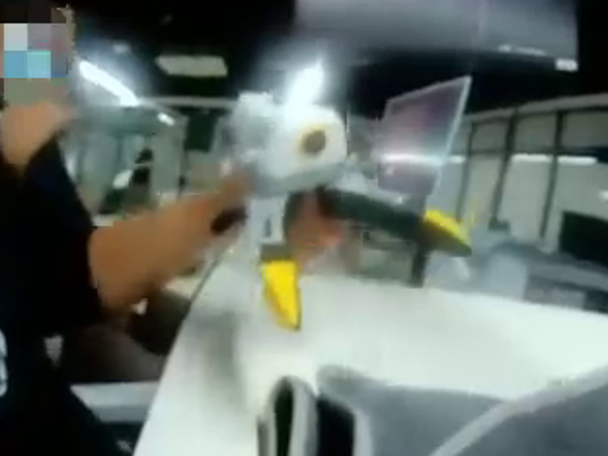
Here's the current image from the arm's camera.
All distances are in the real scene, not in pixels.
Next, the distance between the point at (156, 427) and the point at (458, 55). A rough figure will do. Tell me briefly.
It comes to 0.73 meters.
What distance is there between the point at (240, 390) and the point at (86, 384)? A rough figure will do. Tell me briefly.
It's about 0.33 meters.
Estimate how far from the lens the point at (86, 384) is. A rough figure will do. Tell me briefly.
Roughly 0.48 meters from the viewpoint.
In this photo, does the point at (88, 78) lie less than 3 meters from the point the shot was taken from? Return a boolean.
False
What is the Euclidean distance between the point at (88, 78) and the point at (531, 213)? A rough figure will do. Tell me briefly.
Around 5.53 meters.
depth from camera for the point at (458, 55)
A rough figure will do. Tell me briefly.
The depth is 0.67 meters.
Tell me the distance from the camera to the point at (531, 127). A rough figure will do. Tell me briefly.
4.35 meters from the camera.
